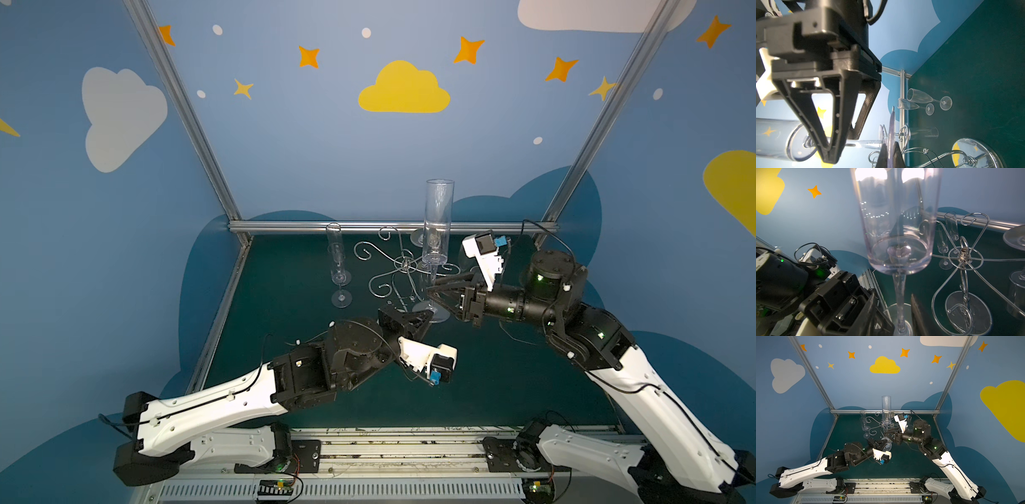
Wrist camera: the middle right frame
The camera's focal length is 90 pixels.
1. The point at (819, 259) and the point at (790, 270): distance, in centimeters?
Best guess: 5.2 centimeters.
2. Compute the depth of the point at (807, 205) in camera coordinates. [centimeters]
It's 53.1 centimeters away.
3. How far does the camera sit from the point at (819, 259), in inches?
Roughly 7.3 inches.
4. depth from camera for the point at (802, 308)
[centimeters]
Estimated at 11.2 centimeters.
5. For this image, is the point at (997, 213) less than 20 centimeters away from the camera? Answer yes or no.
no
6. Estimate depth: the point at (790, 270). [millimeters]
133 millimeters.
